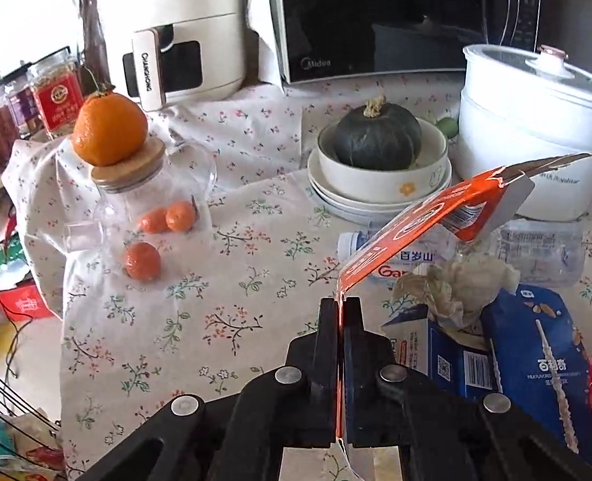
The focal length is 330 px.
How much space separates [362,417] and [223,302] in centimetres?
26.0

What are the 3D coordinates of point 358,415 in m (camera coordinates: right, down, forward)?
(0.013, 0.040, 0.068)

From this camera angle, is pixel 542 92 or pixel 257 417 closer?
pixel 257 417

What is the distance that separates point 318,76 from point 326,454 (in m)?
0.419

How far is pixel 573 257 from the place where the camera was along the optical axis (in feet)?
0.763

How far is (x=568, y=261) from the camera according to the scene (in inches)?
9.24

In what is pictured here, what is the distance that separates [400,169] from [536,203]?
0.172 meters

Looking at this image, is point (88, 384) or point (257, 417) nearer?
point (257, 417)

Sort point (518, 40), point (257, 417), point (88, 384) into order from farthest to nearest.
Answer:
point (518, 40)
point (88, 384)
point (257, 417)

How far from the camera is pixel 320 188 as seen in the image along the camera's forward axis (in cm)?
36.5

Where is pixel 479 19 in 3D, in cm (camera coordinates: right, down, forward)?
(28.3, -35.5, 38.6)

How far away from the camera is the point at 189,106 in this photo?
44.8 cm

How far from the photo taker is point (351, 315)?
4.21 inches

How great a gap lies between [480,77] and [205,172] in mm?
396

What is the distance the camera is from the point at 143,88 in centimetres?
38.7

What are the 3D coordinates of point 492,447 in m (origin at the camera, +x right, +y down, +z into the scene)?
(0.038, 0.044, 0.050)

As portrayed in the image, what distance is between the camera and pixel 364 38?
381 mm

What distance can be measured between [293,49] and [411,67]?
0.182 m

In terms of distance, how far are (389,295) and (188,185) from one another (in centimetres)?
24.9

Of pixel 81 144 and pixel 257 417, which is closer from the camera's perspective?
pixel 257 417

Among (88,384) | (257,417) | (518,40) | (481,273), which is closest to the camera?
(257,417)

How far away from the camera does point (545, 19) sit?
0.461m

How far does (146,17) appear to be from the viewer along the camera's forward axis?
0.365 meters
